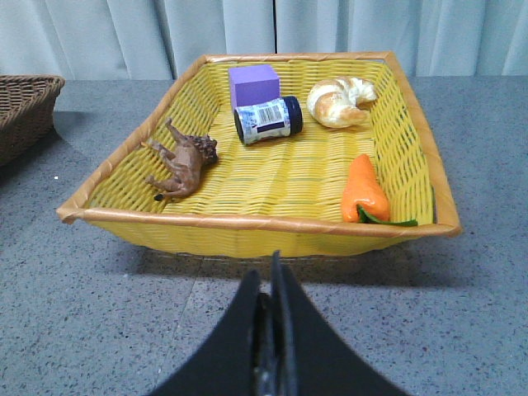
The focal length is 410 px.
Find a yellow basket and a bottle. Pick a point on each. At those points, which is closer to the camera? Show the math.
Yellow basket: at (268, 198), depth ≈ 41.1 cm
Bottle: at (277, 117), depth ≈ 48.8 cm
Compare the depths: 41.1 < 48.8
Closer to the camera: yellow basket
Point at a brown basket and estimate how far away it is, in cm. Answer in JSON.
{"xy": [26, 120], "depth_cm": 51.9}
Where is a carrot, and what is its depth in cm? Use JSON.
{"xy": [364, 191], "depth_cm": 34.4}
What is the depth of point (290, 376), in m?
0.066
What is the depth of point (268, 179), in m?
0.443
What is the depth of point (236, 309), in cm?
8.9
